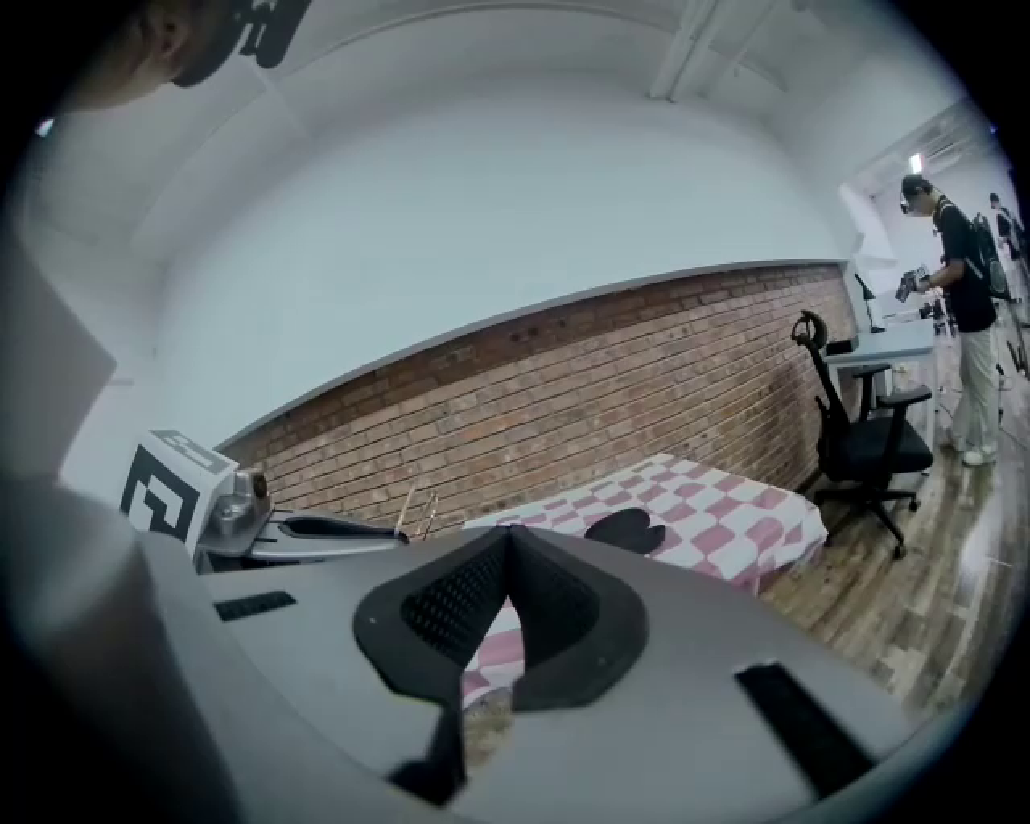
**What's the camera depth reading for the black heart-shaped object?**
50.0 cm

